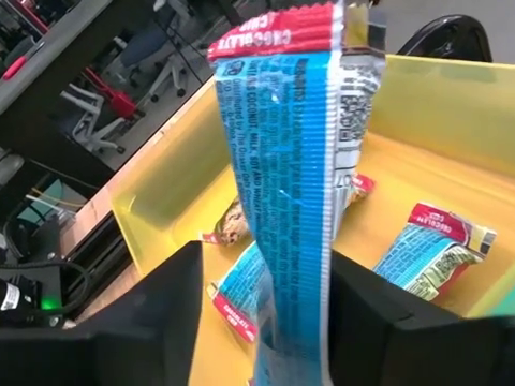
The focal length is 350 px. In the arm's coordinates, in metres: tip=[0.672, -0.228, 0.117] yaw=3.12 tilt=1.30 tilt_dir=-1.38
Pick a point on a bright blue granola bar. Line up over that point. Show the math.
Bright blue granola bar: at (289, 161)
Going straight down, the gripper lands at: (380, 371)
Error right in the picture: about 0.031 m, ignoring height (the point only appears left of the landing spot because of the viewpoint)
Error up in the picture: about -0.019 m, ignoring height (the point only appears above the landing spot because of the viewpoint)
Picture right, in the arm's axes = (cos(yaw), sin(yaw)) = (cos(3.12), sin(3.12)) = (-1.000, 0.022)
Picture up, in the arm's axes = (-sin(yaw), cos(yaw)) = (-0.022, -1.000)
Move = error right * picture right + error up * picture up = 0.031 * (-1.000, 0.022) + (-0.019) * (-0.022, -1.000) = (-0.031, 0.020) m
New position = tip + move = (0.672, -0.228) + (-0.031, 0.020) = (0.641, -0.208) m
Length of the move = sqrt((-0.031)^2 + 0.020^2) = 0.037 m
Lined up already (within 0.02 m)? 0.037 >= 0.02, so no
